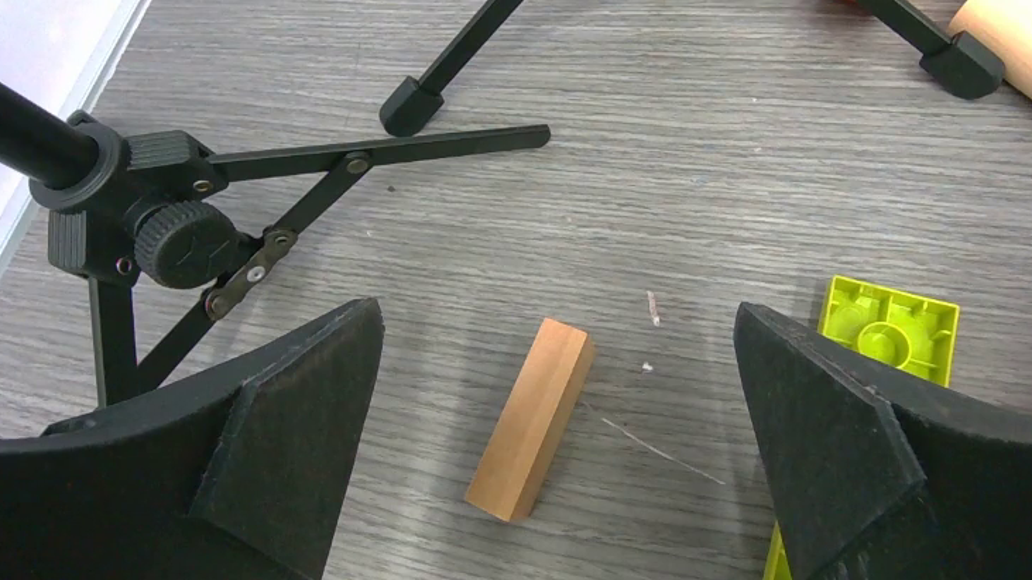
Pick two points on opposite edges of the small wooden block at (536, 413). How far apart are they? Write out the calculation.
True size ≈ 4.9 cm
Opposite edges: (493, 515), (573, 328)
Apparent size = √((573 − 493)² + (515 − 328)²) = 203 px
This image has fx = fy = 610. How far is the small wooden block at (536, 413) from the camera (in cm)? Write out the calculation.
Depth = focal length × true size / apparent size = 610 × 4.9 / 203 = 14.7 cm
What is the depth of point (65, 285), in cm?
22.2
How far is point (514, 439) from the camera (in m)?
0.152
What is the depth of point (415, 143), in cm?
18.3
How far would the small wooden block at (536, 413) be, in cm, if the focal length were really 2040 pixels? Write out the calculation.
Depth = focal length × true size / apparent size = 2040 × 4.9 / 203 = 49.2 cm
